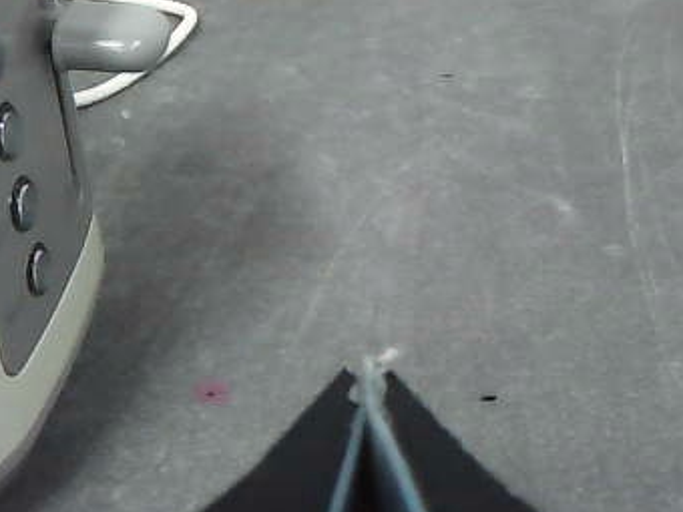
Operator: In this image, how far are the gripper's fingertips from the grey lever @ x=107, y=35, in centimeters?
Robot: 15.6 cm.
